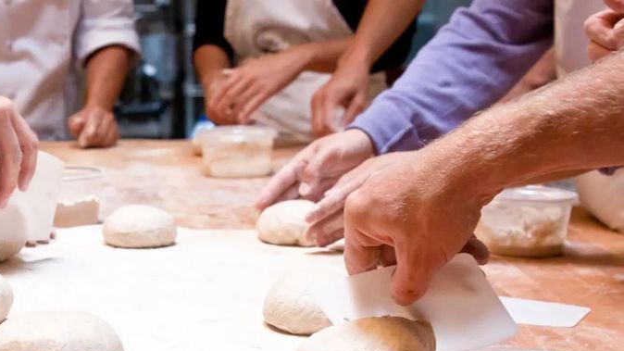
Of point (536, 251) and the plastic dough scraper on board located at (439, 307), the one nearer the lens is the plastic dough scraper on board located at (439, 307).
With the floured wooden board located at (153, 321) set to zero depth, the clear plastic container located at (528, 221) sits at 0.22 metres.
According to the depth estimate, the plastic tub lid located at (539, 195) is 1.53 metres from the camera.
